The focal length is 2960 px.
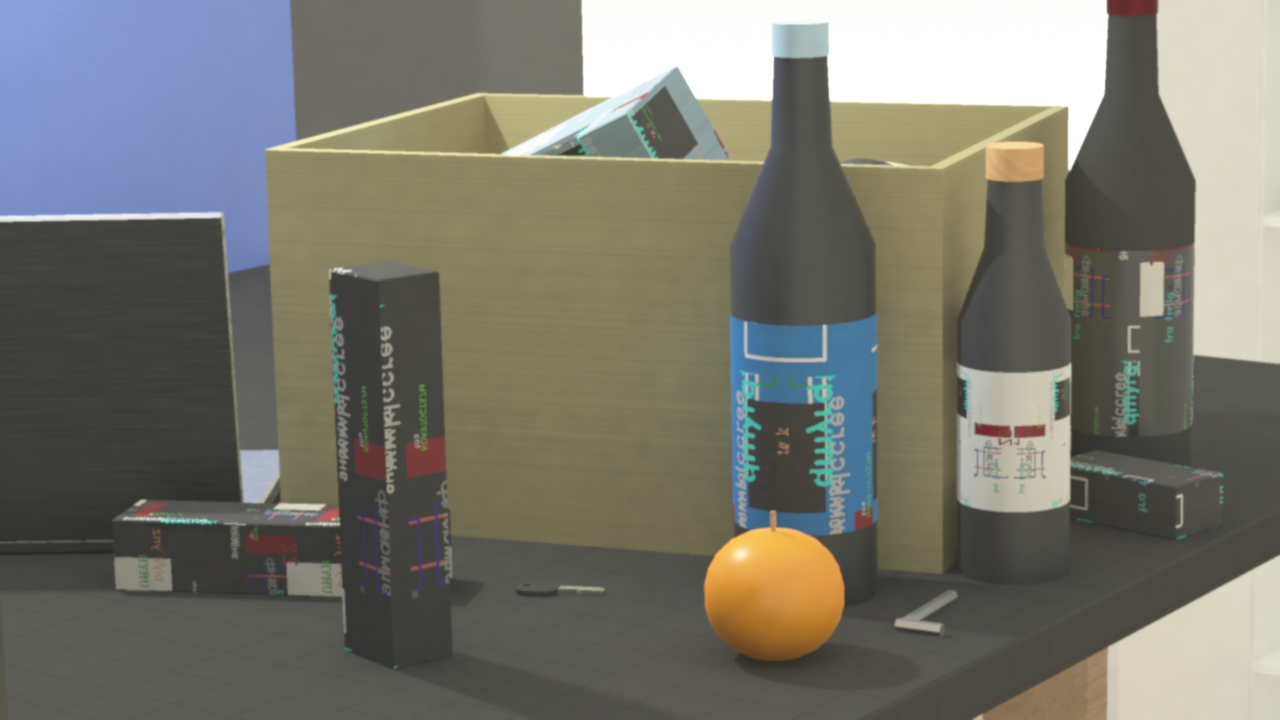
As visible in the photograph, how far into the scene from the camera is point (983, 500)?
156.8 cm

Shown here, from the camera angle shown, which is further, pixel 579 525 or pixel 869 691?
pixel 579 525

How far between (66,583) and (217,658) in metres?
0.179

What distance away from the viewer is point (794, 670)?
143.1 cm

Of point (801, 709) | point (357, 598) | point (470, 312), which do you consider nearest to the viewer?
point (801, 709)

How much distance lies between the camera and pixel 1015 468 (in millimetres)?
1558

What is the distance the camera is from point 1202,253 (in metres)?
3.184

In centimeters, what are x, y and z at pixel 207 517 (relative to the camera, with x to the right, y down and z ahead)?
(-23.3, 8.5, 159.0)

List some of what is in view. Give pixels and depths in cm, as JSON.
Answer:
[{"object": "box", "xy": [1144, 495], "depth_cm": 166.3}, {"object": "bottle", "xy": [1131, 259], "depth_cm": 171.1}]

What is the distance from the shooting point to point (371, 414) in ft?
4.686

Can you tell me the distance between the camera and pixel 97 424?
5.410 feet

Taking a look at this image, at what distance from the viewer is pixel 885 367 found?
158.5 centimetres

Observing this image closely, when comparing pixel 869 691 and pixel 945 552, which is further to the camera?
pixel 945 552

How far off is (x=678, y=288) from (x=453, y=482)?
0.183 metres

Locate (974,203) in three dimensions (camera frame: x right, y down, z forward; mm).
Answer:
(183, -86, 1620)

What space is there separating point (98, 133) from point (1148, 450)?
108.5 cm

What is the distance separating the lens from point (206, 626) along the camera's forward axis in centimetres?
152.6

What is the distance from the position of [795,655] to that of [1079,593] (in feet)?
0.647
